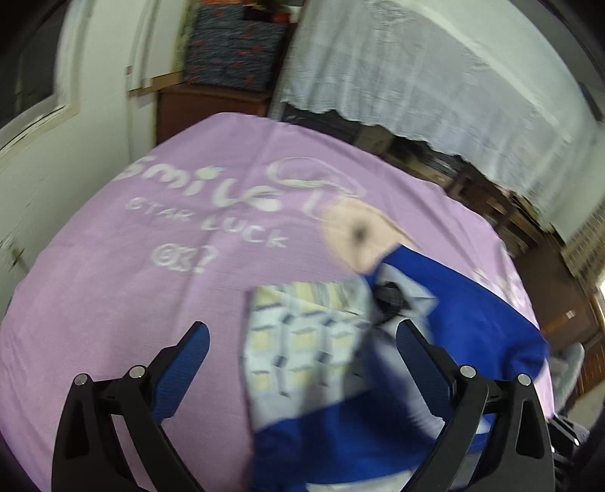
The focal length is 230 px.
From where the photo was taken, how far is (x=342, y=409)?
13.6cm

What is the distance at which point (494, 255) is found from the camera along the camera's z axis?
0.443m

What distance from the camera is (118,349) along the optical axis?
4.67 inches

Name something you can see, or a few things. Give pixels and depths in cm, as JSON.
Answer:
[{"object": "pink sheet", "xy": [114, 303], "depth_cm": 13.7}]

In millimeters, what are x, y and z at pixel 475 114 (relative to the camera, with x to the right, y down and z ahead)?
(805, -664, 711)

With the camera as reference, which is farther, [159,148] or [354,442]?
[159,148]

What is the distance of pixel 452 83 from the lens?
640 millimetres

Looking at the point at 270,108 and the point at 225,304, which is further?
the point at 270,108

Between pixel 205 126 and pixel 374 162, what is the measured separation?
0.361 meters

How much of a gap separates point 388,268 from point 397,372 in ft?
0.299

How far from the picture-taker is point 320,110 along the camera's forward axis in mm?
853

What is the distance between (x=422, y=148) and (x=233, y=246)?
1.103 metres

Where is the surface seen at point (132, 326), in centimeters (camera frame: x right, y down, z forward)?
(-12.9, 5.3, 13.4)

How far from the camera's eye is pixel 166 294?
163 mm

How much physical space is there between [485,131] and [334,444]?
130.2 cm

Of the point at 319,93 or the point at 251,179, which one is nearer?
the point at 251,179

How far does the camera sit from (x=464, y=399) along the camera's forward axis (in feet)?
0.159

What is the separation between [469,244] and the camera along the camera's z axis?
41.8cm
